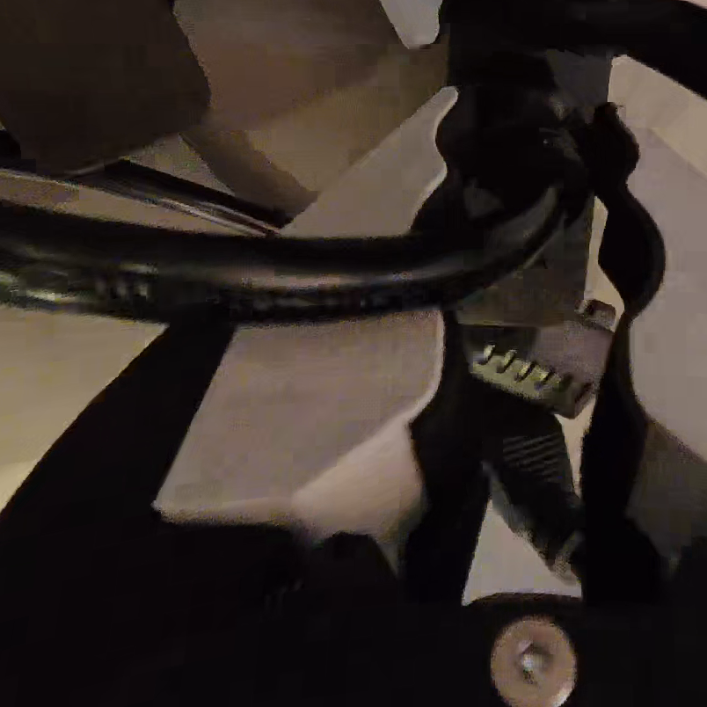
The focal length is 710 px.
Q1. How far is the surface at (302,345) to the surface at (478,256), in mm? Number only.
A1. 24

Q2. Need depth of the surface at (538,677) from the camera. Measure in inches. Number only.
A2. 2.3

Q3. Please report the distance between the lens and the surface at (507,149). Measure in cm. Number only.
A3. 11.4

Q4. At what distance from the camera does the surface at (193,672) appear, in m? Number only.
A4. 0.060

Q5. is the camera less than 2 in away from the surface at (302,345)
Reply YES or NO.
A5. NO.

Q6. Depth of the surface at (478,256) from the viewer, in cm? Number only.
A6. 9.1

